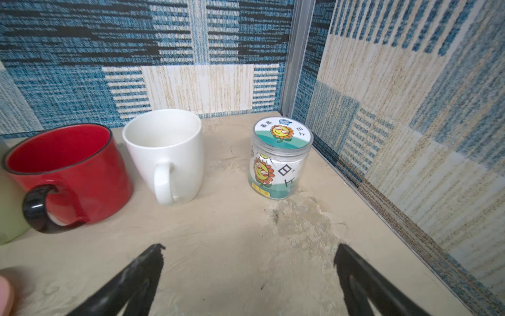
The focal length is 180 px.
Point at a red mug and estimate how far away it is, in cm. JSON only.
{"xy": [68, 169], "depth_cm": 16.6}
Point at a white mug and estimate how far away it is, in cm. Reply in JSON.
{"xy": [166, 153], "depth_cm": 17.4}
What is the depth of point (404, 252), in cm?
21.3
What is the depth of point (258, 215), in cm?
23.9
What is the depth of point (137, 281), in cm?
7.4
